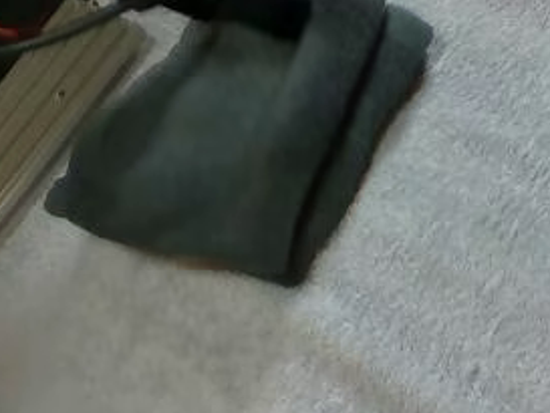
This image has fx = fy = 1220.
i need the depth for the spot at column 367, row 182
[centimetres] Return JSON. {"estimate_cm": 55.9}
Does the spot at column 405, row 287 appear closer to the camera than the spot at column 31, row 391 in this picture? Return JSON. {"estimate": true}
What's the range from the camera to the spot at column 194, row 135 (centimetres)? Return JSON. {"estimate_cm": 60.1}
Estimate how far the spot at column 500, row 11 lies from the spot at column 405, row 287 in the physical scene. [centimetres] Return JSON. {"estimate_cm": 15.0}
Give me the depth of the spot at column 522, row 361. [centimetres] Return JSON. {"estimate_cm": 48.0}
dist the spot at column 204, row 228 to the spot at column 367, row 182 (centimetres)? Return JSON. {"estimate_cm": 8.3}
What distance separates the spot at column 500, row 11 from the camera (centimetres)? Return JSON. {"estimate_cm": 58.5}
